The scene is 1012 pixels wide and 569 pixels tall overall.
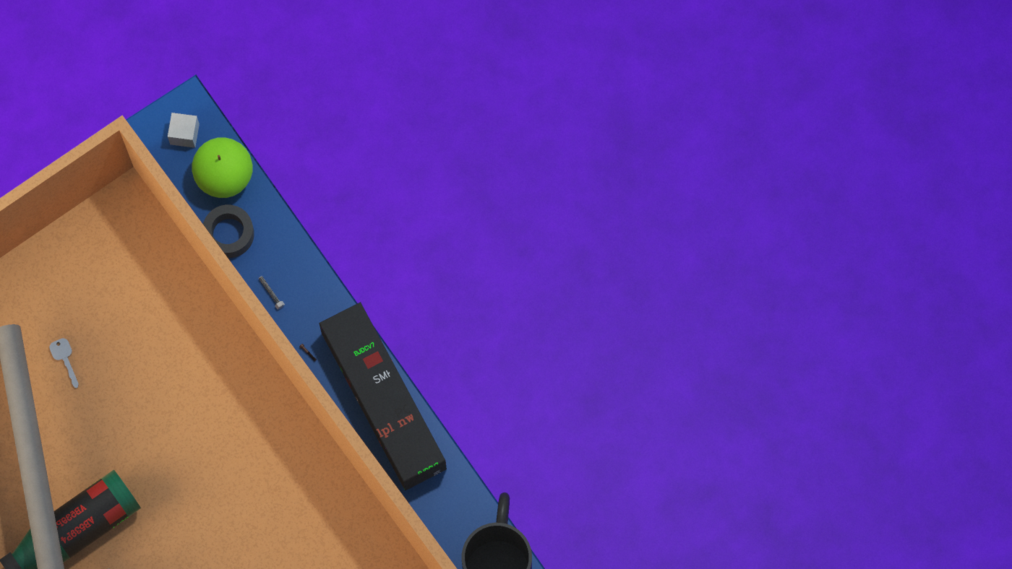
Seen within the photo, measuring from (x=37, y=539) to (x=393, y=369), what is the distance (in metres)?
0.381

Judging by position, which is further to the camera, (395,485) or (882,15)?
(882,15)

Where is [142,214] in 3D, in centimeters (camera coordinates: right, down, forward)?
(-36.5, -7.0, 325.0)

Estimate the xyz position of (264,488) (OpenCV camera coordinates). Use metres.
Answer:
(-0.237, 0.200, 3.173)

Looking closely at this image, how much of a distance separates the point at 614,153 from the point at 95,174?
1.080m

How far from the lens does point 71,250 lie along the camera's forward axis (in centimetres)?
324.0

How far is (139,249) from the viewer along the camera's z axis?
127.56 inches

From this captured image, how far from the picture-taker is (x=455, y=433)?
13.262 feet

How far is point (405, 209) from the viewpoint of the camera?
4.122m

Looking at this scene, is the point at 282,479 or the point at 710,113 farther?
the point at 710,113

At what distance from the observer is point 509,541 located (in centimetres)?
314.3

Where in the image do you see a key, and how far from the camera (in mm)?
[63, 355], 3207 mm

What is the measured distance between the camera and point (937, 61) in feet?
13.684

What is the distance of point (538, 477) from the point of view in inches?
158.51

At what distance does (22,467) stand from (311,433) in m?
0.285

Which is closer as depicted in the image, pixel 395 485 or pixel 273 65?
pixel 395 485

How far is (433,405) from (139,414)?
900 millimetres

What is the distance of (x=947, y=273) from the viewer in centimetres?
409.4
